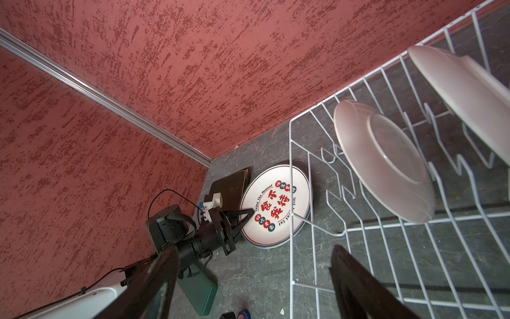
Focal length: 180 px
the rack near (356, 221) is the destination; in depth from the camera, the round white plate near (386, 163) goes farther
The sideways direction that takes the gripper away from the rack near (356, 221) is left.
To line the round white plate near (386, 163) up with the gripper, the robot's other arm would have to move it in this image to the left.
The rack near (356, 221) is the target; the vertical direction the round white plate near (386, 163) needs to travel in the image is down.
